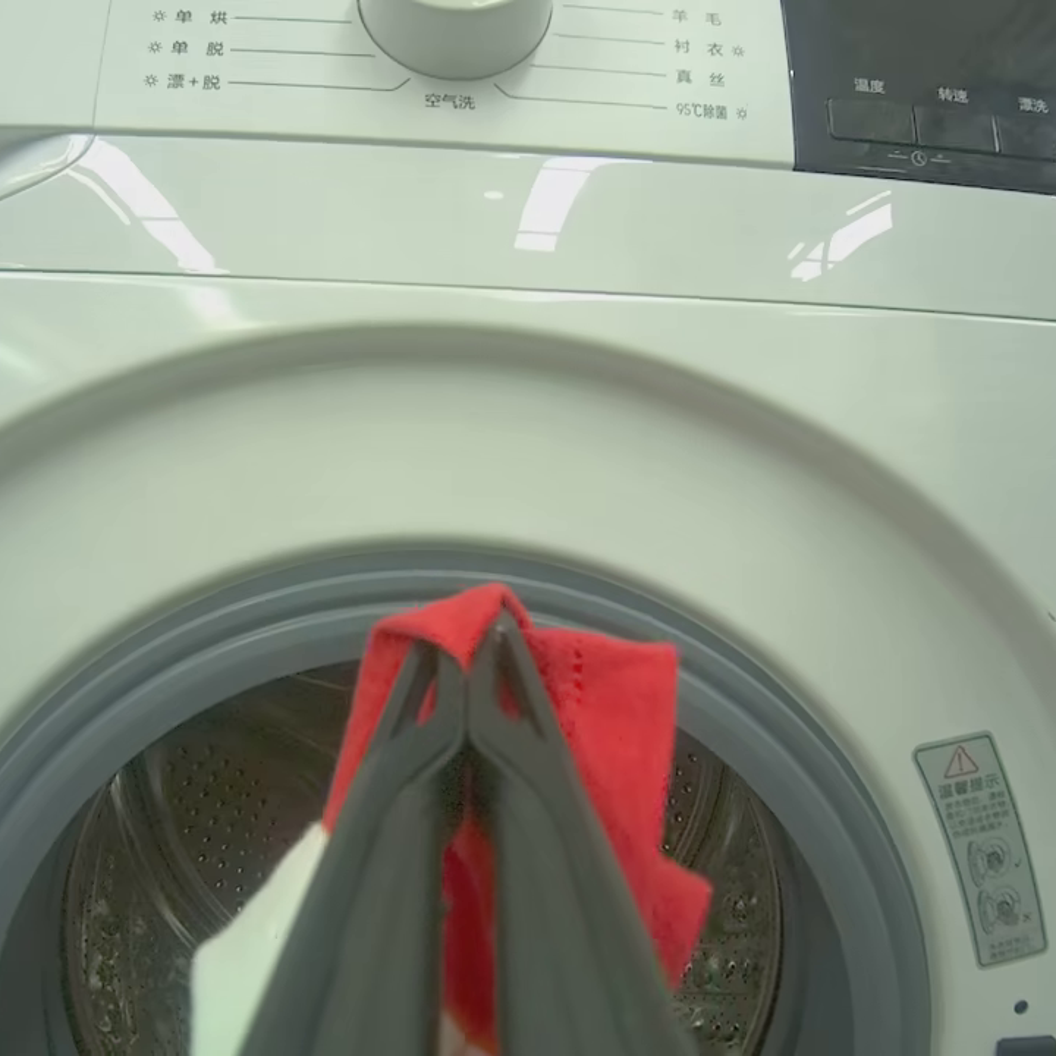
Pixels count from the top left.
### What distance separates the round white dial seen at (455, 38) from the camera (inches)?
That's 7.5 inches.

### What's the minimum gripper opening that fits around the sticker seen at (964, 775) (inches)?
Probably around 0.9 inches.

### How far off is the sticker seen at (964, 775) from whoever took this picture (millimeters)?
About 217 millimeters from the camera.

